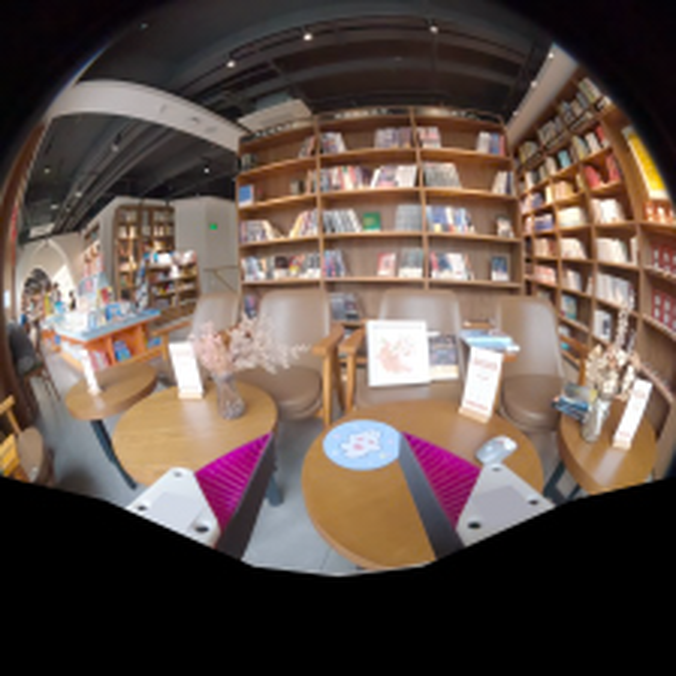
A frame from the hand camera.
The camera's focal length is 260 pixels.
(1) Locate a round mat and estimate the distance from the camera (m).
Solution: (363,448), 0.61 meters
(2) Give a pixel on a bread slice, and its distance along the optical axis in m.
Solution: I can't spot any bread slice.
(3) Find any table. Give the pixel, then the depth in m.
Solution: (363,505), 0.44 meters
